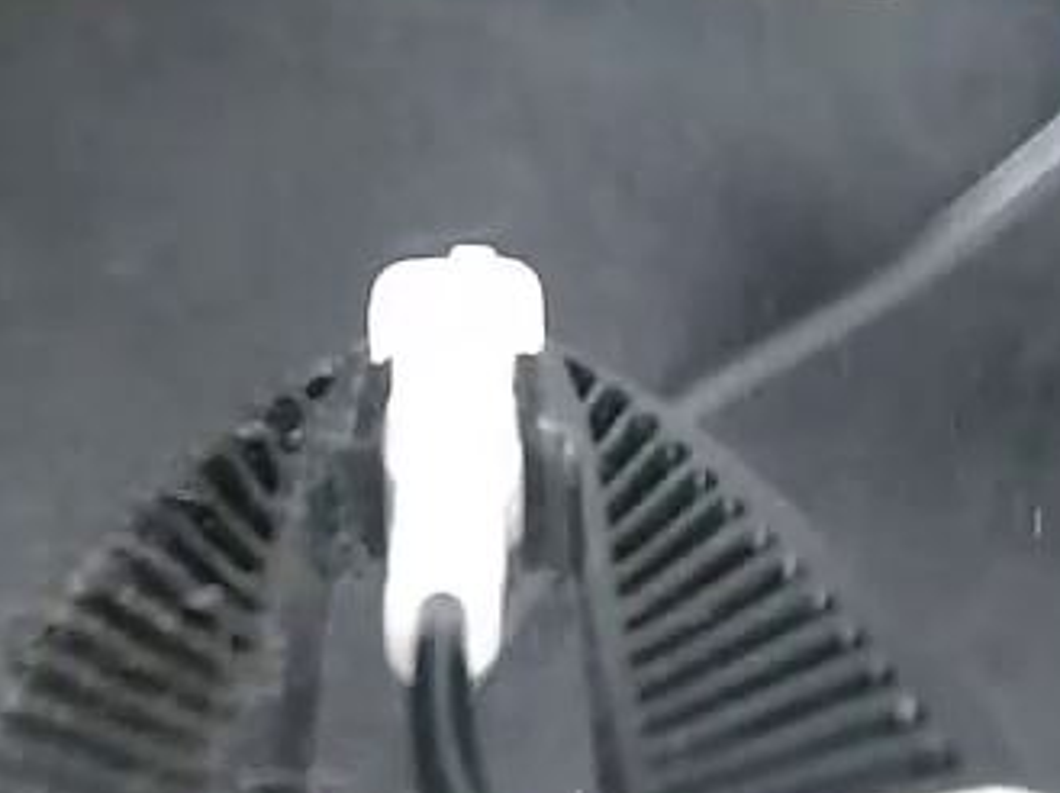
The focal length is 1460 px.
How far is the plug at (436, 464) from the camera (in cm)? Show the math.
Real size: about 1.1 cm
Edges: (385, 464), (523, 464)
Size in pixels = 523 - 385 = 138 px
Distance from the camera = focal length * real size / size in pixels = 1460 * 1.1 / 138 = 11.6 cm
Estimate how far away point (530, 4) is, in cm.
17.8
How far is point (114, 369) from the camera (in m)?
0.203
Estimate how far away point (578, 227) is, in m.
0.191
